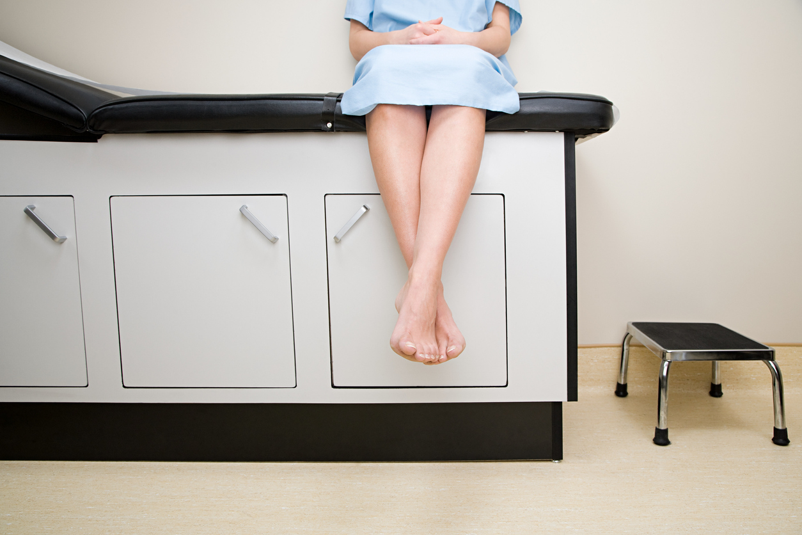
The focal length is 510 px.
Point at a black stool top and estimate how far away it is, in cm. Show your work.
Pixel: (698, 341)
Edge pixels: (627, 329), (773, 352)
Size in pixels = √((773 − 627)² + (352 − 329)²) = 148 px
Real size ≈ 36.3 cm
Distance from the camera = focal length × real size / size in pixels = 510 × 36.3 / 148 = 125.1 cm
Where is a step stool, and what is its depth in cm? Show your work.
Pixel: (700, 349)
Edge pixels: (625, 341), (782, 388)
Size in pixels = √((782 − 625)² + (388 − 341)²) = 164 px
Real size ≈ 39.2 cm
Distance from the camera = focal length × real size / size in pixels = 510 × 39.2 / 164 = 121.9 cm
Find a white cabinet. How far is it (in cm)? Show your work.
Pixel: (204, 291)
Edge pixels: (168, 196), (239, 386)
Size in pixels = √((239 − 168)² + (386 − 196)²) = 203 px
Real size ≈ 42.9 cm
Distance from the camera = focal length × real size / size in pixels = 510 × 42.9 / 203 = 107.8 cm
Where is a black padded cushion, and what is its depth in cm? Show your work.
Pixel: (313, 113)
Edge pixels: (92, 113), (609, 113)
Size in pixels = 609 − 92 = 517 px
Real size ≈ 103.1 cm
Distance from the camera = focal length × real size / size in pixels = 510 × 103.1 / 517 = 101.7 cm
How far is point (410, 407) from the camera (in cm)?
110.6
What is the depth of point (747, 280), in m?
1.52
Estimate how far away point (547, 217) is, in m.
1.04
